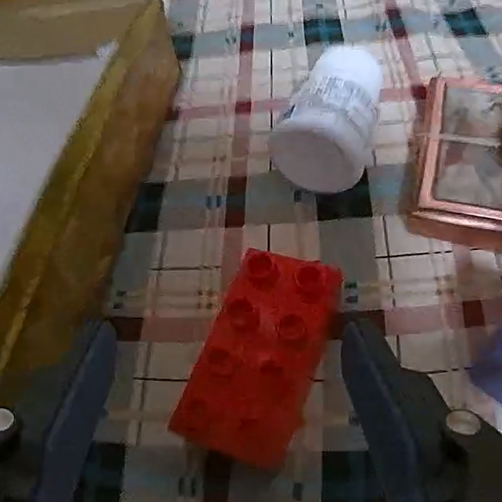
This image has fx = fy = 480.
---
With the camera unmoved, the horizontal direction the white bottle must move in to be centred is left.
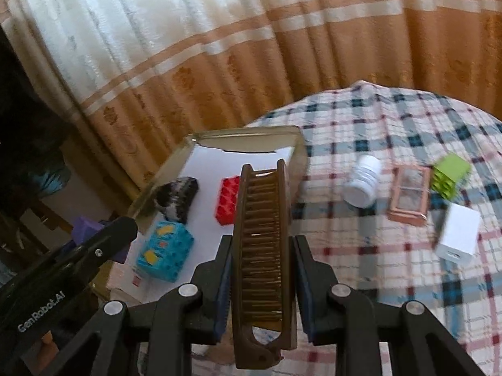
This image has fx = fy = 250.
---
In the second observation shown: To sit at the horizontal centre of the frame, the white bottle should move left.
